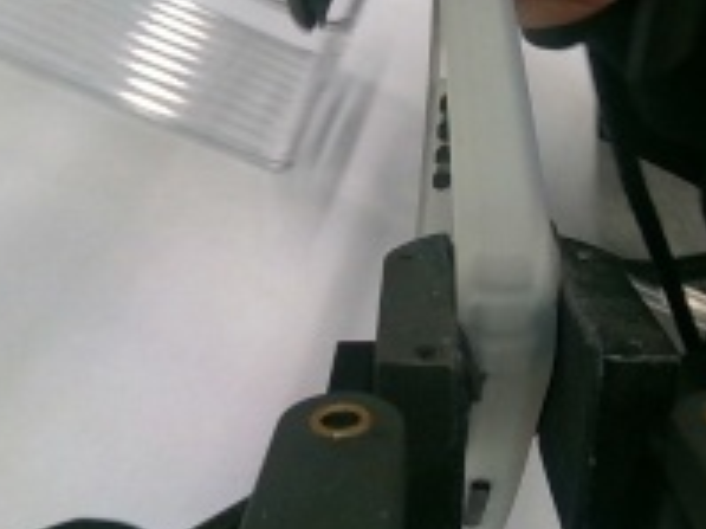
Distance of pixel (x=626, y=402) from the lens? 74 millimeters.
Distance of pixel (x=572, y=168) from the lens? 403 millimeters.
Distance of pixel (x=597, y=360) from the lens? 74 millimeters.
